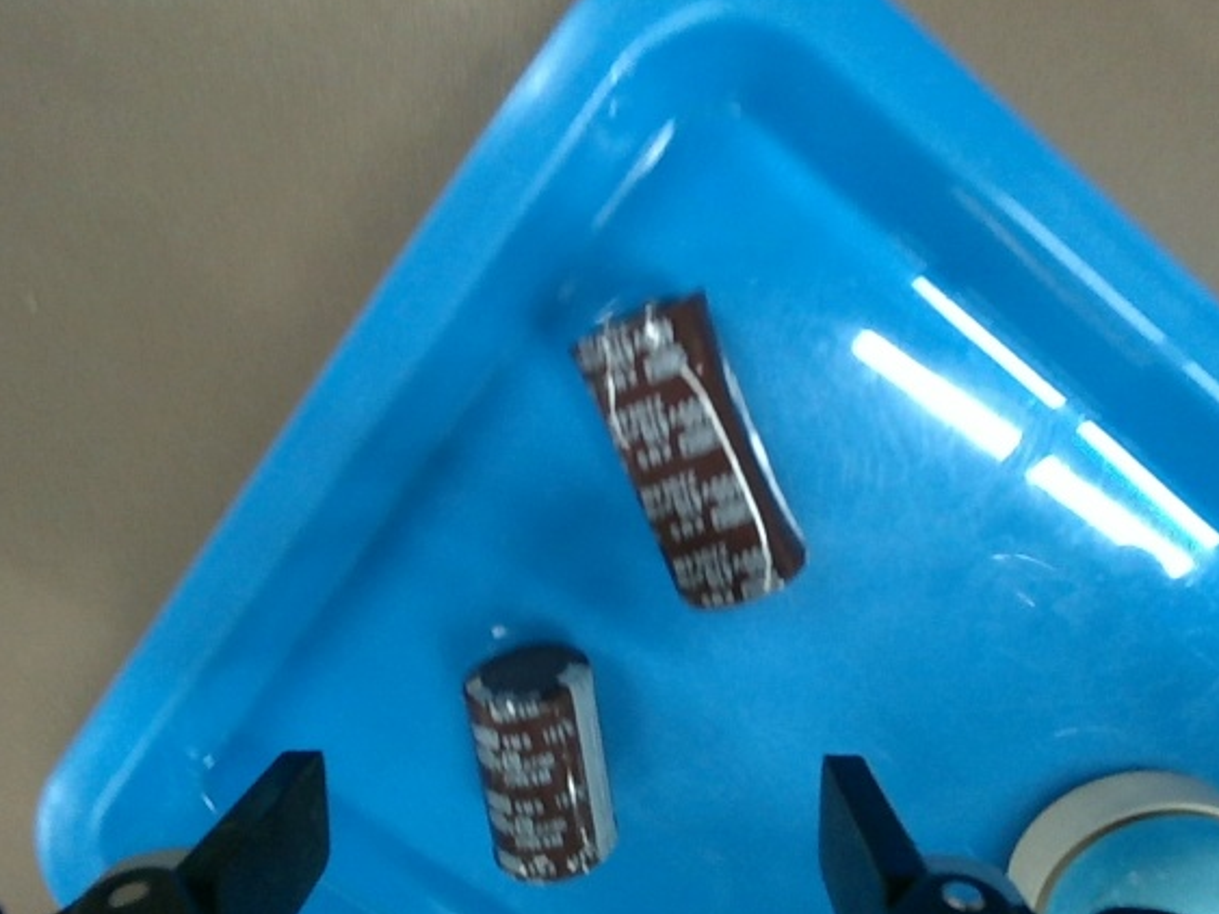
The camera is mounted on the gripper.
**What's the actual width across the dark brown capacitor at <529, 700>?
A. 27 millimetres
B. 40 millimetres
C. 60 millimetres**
A

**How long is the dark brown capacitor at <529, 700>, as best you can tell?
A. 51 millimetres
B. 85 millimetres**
A

